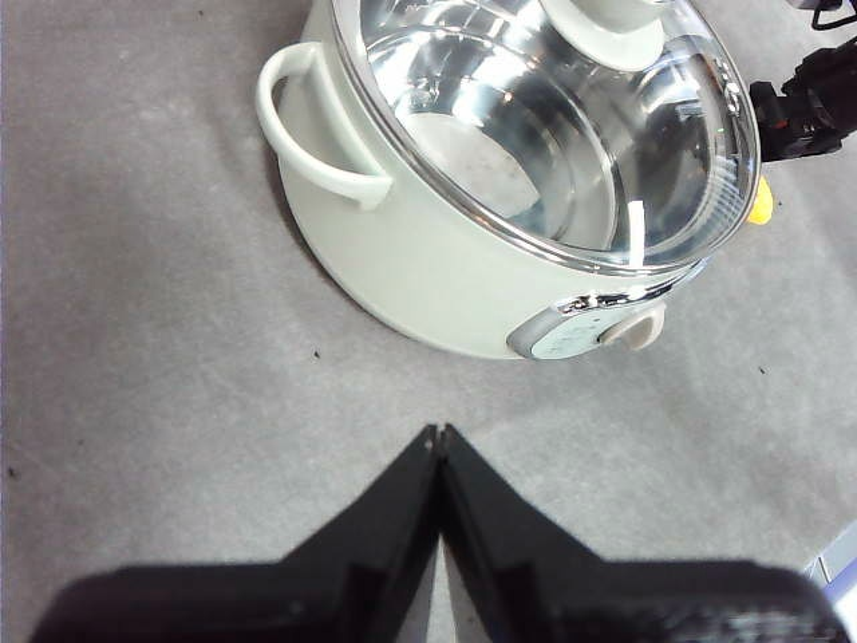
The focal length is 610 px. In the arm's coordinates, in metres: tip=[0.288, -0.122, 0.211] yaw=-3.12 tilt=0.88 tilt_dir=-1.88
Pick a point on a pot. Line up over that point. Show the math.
Pot: at (403, 268)
Spot straight below the gripper: (292, 548)
Offset right in the image: about 0.028 m
Offset up in the image: about 0.117 m
Image right, in the arm's axes = (cos(yaw), sin(yaw)) = (cos(-3.12), sin(-3.12)) = (-1.000, -0.022)
Image up, in the arm's axes = (-sin(yaw), cos(yaw)) = (0.022, -1.000)
Move = offset right * image right + offset up * image up = 0.028 * (-1.000, -0.022) + 0.117 * (0.022, -1.000) = (-0.025, -0.118) m
Target = tip + move = (0.288, -0.122) + (-0.025, -0.118) = (0.263, -0.240) m
Distance to move = sqrt((-0.025)^2 + (-0.118)^2) = 0.121 m
Lined up before moving (within 0.02 m)? 0.121 >= 0.02, so no
